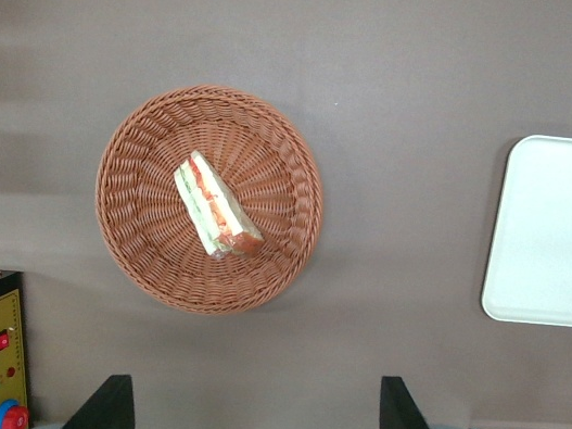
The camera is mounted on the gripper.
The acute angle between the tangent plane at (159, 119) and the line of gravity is 35°.
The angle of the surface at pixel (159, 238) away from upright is 88°.
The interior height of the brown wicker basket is 4.2 centimetres.
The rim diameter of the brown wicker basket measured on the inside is 27.5 centimetres.
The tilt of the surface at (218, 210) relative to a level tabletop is 41°.
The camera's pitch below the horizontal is 83°.
